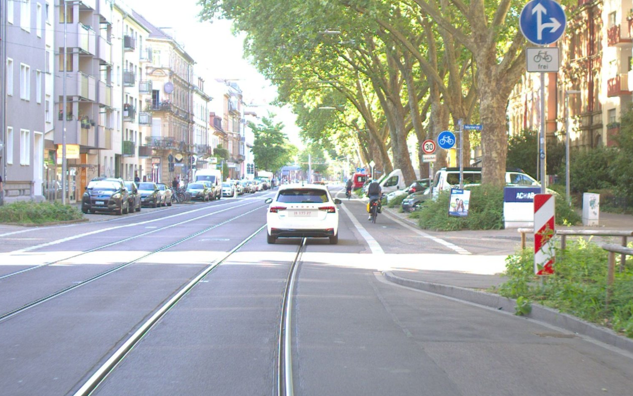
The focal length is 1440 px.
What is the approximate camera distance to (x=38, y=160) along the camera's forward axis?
74718mm

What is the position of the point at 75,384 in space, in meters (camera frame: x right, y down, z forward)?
(-1.81, 1.38, 10.81)

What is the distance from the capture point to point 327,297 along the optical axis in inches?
744

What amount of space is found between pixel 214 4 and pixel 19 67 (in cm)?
1456

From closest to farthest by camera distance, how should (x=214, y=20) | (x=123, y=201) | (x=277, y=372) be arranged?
(x=277, y=372) → (x=214, y=20) → (x=123, y=201)

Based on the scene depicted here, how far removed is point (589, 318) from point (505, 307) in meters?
2.53

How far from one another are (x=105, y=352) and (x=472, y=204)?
34.8 meters

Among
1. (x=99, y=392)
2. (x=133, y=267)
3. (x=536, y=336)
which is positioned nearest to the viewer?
(x=99, y=392)

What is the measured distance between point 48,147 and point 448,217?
3743 centimetres

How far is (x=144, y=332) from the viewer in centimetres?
1447

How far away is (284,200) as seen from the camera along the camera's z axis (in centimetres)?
3373

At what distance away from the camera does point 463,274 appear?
23936 mm

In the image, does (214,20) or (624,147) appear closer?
(214,20)

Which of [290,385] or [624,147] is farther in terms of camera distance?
[624,147]

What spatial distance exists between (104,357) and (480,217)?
34.9m

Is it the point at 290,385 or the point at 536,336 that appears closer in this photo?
the point at 290,385

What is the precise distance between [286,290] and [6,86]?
5076 centimetres

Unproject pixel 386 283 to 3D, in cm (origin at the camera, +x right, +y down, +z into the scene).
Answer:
(107, 130, 2215)

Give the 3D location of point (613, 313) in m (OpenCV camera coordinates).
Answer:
(3.25, 1.25, 15.74)

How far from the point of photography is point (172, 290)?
65.3ft

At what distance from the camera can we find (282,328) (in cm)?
1498

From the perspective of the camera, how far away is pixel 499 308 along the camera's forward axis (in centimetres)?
1842

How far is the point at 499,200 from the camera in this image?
47285 millimetres
